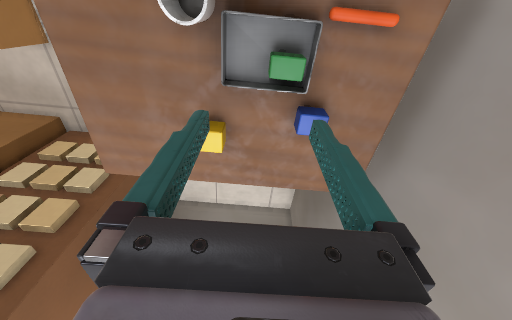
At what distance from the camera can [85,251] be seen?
0.202 feet

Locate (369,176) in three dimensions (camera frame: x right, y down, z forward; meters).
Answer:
(0.341, 0.050, 0.623)

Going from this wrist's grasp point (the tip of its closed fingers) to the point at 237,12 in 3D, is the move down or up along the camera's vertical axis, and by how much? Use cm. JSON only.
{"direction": "up", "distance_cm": 16.9}

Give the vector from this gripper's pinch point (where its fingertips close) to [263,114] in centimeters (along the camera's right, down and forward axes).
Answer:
(1.1, -5.8, 22.6)

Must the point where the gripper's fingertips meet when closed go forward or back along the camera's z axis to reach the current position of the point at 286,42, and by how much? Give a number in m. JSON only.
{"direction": "forward", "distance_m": 0.155}

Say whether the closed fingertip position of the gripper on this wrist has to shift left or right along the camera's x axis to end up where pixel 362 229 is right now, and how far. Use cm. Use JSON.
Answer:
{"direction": "right", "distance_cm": 3.9}

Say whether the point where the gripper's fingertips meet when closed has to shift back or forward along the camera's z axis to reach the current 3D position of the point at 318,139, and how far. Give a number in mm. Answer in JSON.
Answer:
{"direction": "back", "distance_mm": 22}

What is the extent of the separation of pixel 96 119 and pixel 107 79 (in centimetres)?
9.2

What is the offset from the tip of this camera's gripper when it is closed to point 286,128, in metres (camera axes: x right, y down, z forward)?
(0.056, -0.034, 0.242)

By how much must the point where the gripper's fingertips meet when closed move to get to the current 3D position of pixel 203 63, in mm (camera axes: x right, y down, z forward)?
(-90, -131, 177)

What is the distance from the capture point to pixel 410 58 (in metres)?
0.332

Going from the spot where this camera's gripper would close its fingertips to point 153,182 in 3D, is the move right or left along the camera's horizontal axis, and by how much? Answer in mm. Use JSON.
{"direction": "left", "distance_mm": 47}

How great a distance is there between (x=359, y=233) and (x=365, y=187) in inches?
1.59

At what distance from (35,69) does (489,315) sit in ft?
6.060

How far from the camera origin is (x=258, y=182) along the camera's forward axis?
490 mm

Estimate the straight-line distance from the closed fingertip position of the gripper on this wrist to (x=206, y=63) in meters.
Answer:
0.237

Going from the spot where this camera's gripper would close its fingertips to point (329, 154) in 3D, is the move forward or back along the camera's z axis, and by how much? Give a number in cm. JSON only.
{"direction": "back", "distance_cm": 4.2}

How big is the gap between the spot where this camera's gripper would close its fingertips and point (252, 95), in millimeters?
224

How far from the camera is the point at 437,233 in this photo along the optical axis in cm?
39.0

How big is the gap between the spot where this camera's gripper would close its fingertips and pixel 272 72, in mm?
177
